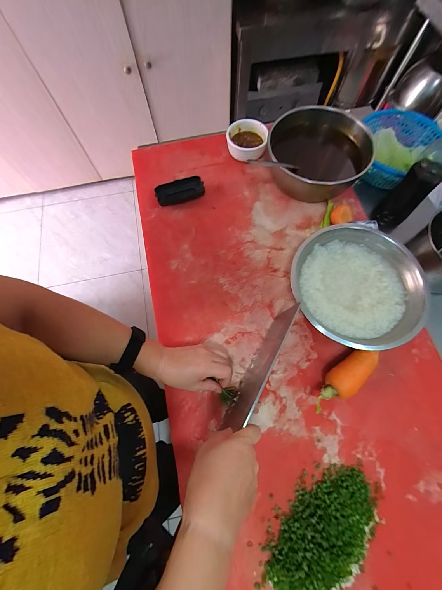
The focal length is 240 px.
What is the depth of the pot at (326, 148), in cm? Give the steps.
Edge pixels: (267, 154), (374, 154)
Actual span: about 24.2 cm
Span in the image = 374 - 267 = 107 px
Depth = focal length * actual span / span in the image = 240 * 24.2 / 107 = 54.3 cm
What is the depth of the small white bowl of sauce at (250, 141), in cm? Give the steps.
Edge pixels: (246, 118), (246, 162)
Actual span: about 10.7 cm
Span in the image = 162 - 118 = 44 px
Depth = focal length * actual span / span in the image = 240 * 10.7 / 44 = 58.4 cm
